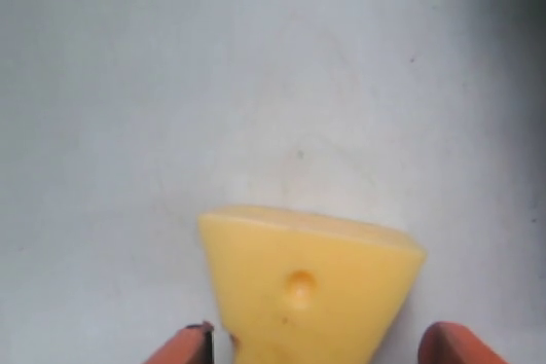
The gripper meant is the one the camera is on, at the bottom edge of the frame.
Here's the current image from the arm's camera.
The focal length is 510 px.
- horizontal and vertical end effector correction for the yellow cheese at (x=304, y=329): left by 0.2 inches / up by 0.5 inches
